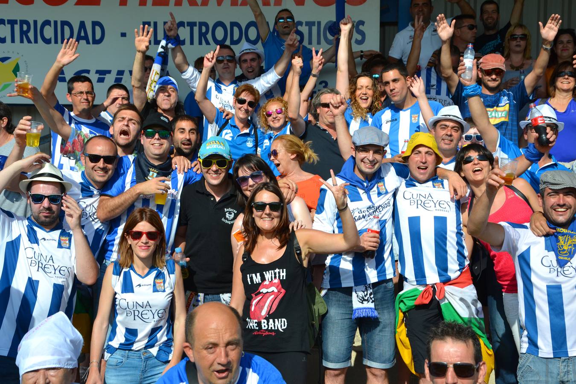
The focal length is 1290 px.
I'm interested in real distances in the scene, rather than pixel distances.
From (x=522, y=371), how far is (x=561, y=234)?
0.86 m

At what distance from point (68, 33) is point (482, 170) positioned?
7910 mm

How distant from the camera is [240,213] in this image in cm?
916

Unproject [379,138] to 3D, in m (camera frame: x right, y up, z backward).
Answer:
(0.63, 0.37, -8.86)

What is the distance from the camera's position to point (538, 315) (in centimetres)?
770

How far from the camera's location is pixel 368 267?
880cm

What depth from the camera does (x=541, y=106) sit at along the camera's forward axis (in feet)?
33.1

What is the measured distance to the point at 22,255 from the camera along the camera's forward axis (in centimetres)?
837

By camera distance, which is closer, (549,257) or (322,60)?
(549,257)

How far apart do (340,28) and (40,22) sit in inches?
159

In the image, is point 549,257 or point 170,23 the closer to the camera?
point 549,257

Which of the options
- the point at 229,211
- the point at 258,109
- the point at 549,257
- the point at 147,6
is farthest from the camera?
the point at 147,6

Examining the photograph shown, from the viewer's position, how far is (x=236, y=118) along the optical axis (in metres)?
12.0

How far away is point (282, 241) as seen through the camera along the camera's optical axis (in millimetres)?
7957

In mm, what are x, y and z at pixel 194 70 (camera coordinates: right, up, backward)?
(-965, 1261, -13328)

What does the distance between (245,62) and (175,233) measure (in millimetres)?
5024

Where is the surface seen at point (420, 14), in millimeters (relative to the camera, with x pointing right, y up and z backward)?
(1501, 2015, -14633)

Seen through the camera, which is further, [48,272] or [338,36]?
[338,36]

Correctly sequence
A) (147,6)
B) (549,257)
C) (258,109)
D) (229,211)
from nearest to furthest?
(549,257) < (229,211) < (258,109) < (147,6)

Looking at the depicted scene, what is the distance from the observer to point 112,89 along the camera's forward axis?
499 inches

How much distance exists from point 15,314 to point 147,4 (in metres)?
7.91

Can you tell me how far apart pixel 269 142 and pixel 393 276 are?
10.2ft

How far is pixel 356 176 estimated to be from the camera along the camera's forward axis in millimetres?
9062
